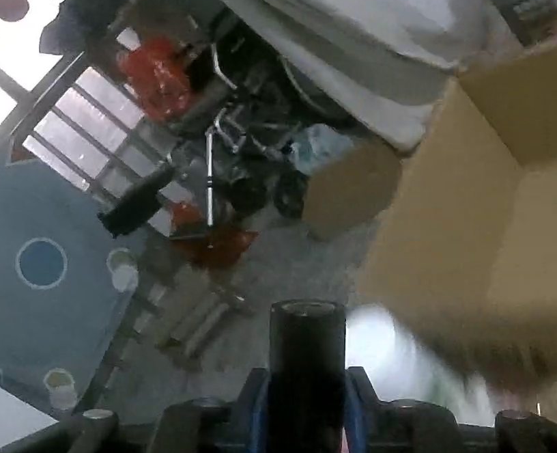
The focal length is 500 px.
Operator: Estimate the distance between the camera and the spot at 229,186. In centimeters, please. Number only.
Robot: 214
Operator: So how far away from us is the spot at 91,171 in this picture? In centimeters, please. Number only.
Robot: 220
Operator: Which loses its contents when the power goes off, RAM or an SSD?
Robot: RAM
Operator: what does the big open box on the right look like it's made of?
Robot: Brown cardboard
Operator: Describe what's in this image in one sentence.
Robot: A tilted, blurry view of a cluttered area with an open box on the right, a red and black wheeled item by a barred window or railing, pale draped fabric at the top, and dark gripper parts along the bottom edge.
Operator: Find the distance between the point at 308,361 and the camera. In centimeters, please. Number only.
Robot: 12
